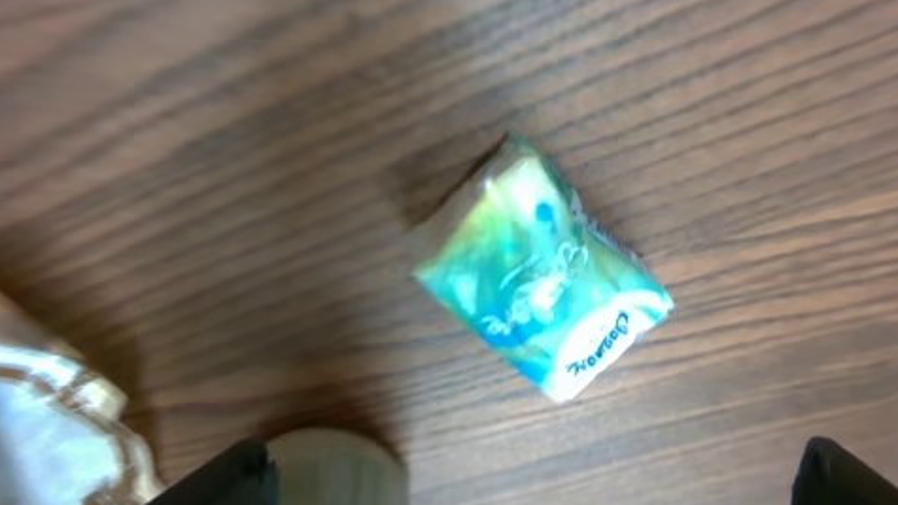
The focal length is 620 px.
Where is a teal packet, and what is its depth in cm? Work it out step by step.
Position in the image: (524, 267)
Edge pixels: (456, 193), (619, 356)
Apparent size = sqrt((619 - 456)^2 + (356 - 193)^2) = 231 px
True size ≈ 7.3 cm
Distance from the camera = focal length * true size / apparent size = 620 * 7.3 / 231 = 19.6 cm
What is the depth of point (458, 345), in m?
0.221
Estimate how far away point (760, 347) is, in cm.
23.7
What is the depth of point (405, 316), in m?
0.214
